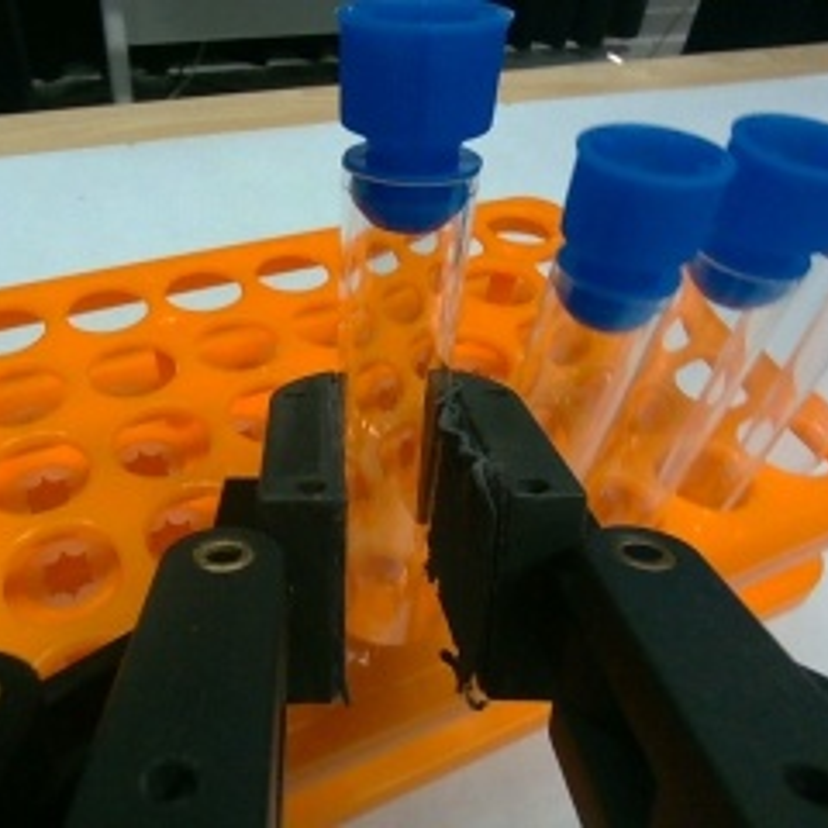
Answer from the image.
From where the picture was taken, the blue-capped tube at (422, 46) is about 60 millimeters away.
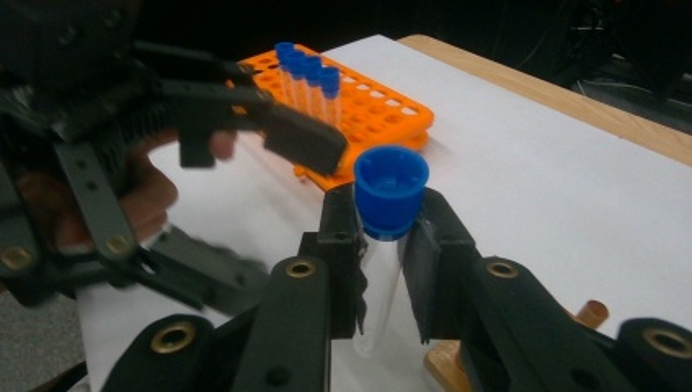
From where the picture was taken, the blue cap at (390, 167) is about 72 millimeters away.
